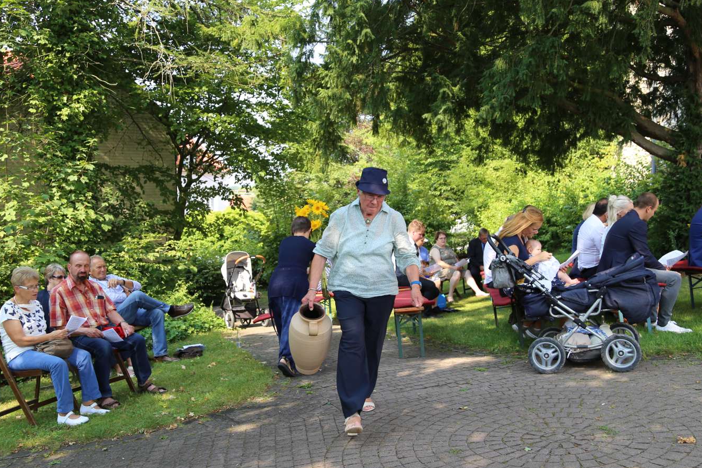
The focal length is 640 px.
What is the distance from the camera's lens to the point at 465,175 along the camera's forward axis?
20.8 m

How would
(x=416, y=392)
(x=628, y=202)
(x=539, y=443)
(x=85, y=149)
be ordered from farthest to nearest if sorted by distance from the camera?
(x=85, y=149), (x=628, y=202), (x=416, y=392), (x=539, y=443)

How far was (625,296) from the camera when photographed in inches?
268

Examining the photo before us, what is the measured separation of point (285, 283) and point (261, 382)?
4.06ft

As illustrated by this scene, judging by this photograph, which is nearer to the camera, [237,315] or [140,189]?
[237,315]

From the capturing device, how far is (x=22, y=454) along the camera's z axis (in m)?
5.41

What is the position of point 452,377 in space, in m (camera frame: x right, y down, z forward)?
(1.08, 1.54, 6.87)

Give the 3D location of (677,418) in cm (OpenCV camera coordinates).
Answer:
(248, 140, 485)

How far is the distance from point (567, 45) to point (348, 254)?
6759 mm

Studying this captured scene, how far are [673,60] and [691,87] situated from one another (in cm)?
67

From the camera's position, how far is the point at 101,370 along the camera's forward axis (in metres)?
6.61

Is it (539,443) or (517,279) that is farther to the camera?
(517,279)

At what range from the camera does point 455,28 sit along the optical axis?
11878 mm

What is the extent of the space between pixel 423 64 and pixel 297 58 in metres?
2.45

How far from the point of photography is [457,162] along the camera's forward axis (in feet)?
76.9

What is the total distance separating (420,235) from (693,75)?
6345 mm

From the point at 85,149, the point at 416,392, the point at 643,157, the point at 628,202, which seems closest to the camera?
the point at 416,392

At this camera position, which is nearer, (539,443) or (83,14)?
(539,443)

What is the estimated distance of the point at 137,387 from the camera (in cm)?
744

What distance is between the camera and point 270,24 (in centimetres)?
1378

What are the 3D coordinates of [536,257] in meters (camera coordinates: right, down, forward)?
(2.43, 0.31, 8.39)

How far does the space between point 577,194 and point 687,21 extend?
10638 millimetres

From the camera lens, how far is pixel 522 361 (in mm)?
7410
